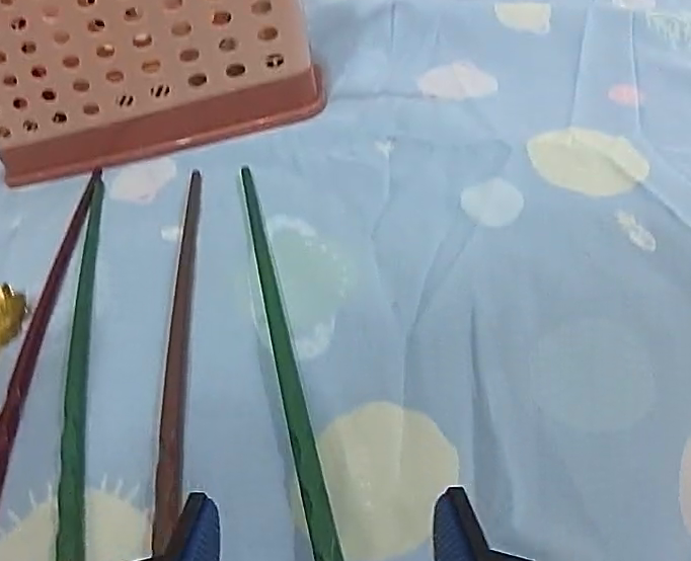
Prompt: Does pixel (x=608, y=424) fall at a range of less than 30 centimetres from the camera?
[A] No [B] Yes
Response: B

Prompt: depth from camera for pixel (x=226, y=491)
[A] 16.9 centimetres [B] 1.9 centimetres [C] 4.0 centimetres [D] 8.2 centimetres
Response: A

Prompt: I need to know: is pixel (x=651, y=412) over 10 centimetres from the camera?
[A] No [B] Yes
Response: B

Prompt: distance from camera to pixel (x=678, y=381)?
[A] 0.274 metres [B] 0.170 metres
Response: B

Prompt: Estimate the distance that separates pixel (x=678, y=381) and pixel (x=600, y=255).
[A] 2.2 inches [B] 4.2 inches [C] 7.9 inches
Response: A

